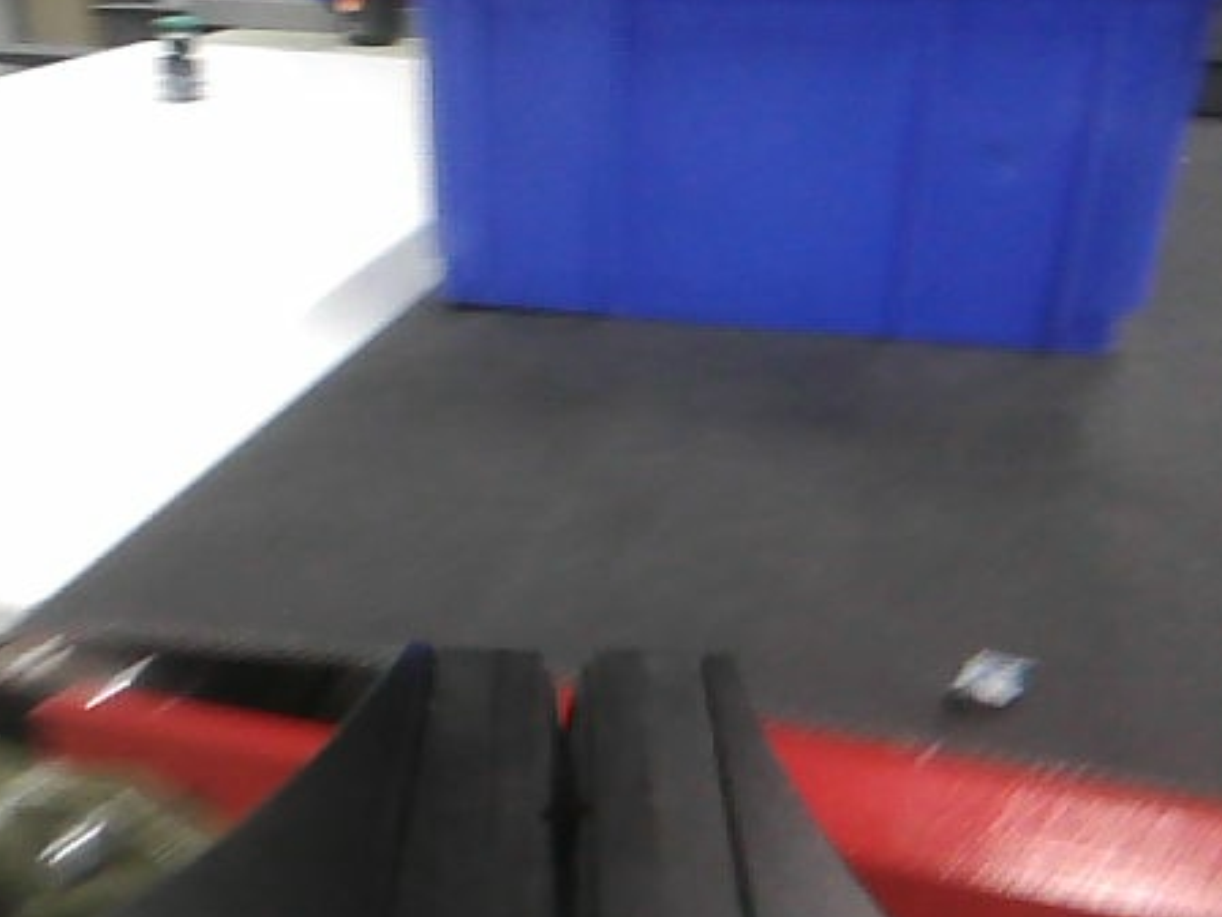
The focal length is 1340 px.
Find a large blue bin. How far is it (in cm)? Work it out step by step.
Location: (883, 112)
Opposite edges: (433, 92), (1183, 126)
Apparent size = sqrt((1183 - 433)^2 + (126 - 92)^2) = 751 px
Actual size ≈ 32.0 cm
Depth = focal length * actual size / apparent size = 1340 * 32.0 / 751 = 57.1 cm
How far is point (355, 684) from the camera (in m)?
0.42
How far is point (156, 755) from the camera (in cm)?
39.0
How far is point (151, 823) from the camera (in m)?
0.37
